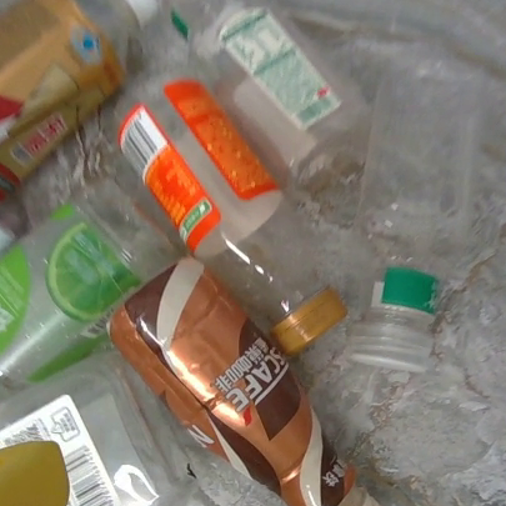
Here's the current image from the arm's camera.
> Looking at this image, is the lime-green-labelled bottle at (41, 294) placed to the right or the left of the gold-capped orange-labelled bottle at (198, 175)?
Left.
> To bring the copper-brown bottle at (235, 394) to the lime-green-labelled bottle at (41, 294), is the motion to the right or to the left in the image?
Left.
> Judging by the image, which way, down or up, should the copper-brown bottle at (235, 394) go to reach the lime-green-labelled bottle at (41, 294)?
Up.
> The lime-green-labelled bottle at (41, 294) won't move. To reach it, does the gold-capped orange-labelled bottle at (198, 175) go up or down in the image?
Down.
